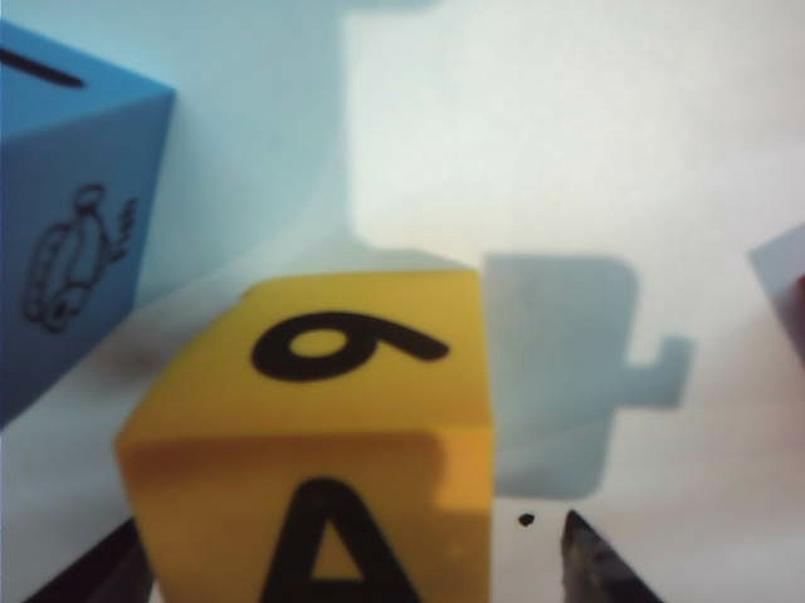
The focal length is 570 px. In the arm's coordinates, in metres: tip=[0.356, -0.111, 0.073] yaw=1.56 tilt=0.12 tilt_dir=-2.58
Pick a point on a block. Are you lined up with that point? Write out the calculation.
Block: pixel (306, 457)
Where the gripper would land: (357, 531)
Error right in the image: about -0.004 m
Error up in the image: about 0.024 m
Image right, in the arm's axes = (cos(yaw), sin(yaw)) = (cos(1.56), sin(1.56)) = (0.011, 1.000)
Image up, in the arm's axes = (-sin(yaw), cos(yaw)) = (-1.000, 0.011)
Move = error right * image right + error up * image up = -0.004 * (0.011, 1.000) + 0.024 * (-1.000, 0.011) = (-0.024, -0.004) m
New position = tip + move = (0.356, -0.111) + (-0.024, -0.004) = (0.332, -0.115) m
Length of the move = sqrt((-0.024)^2 + (-0.004)^2) = 0.024 m
Lined up (within 0.02 m)? 0.024 >= 0.02, so no
